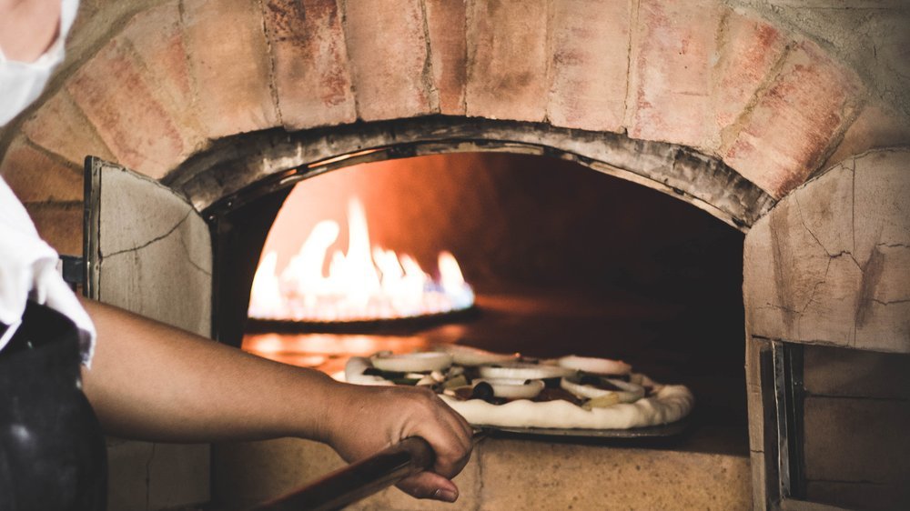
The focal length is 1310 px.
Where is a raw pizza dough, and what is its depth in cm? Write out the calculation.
Location: (558, 408)
Edges: (345, 378), (689, 411)
Size in the image = √((689 − 345)² + (411 − 378)²) = 346 px
True size ≈ 29.6 cm
Depth = focal length × true size ÷ size in the image = 1310 × 29.6 ÷ 346 = 112.1 cm
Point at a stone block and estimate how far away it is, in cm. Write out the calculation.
Location: (794, 121)
Edges: (753, 181), (834, 63)
Size in the image = √((834 − 753)² + (181 − 63)²) = 143 px
True size ≈ 10.9 cm
Depth = focal length × true size ÷ size in the image = 1310 × 10.9 ÷ 143 = 99.9 cm
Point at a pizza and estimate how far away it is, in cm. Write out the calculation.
Location: (530, 388)
Edges: (347, 366), (691, 407)
Size in the image = √((691 − 347)² + (407 − 366)²) = 346 px
True size ≈ 32.4 cm
Depth = focal length × true size ÷ size in the image = 1310 × 32.4 ÷ 346 = 122.7 cm
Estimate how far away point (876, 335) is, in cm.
93.9
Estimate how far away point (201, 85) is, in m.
1.132
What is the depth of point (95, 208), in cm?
99.7
